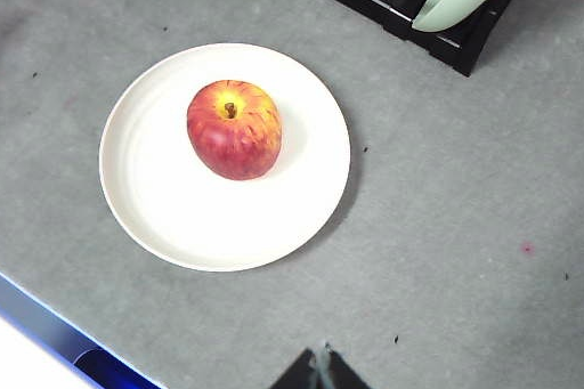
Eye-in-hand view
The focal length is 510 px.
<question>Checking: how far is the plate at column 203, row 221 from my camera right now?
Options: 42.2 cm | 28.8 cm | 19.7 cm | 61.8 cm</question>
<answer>42.2 cm</answer>
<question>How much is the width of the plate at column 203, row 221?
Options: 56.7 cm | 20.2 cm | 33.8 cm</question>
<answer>20.2 cm</answer>
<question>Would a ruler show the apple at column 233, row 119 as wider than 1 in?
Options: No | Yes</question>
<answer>Yes</answer>
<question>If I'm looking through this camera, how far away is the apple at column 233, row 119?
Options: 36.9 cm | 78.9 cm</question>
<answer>36.9 cm</answer>
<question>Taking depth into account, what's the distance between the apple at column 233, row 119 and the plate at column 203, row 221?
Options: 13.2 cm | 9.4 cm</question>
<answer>9.4 cm</answer>
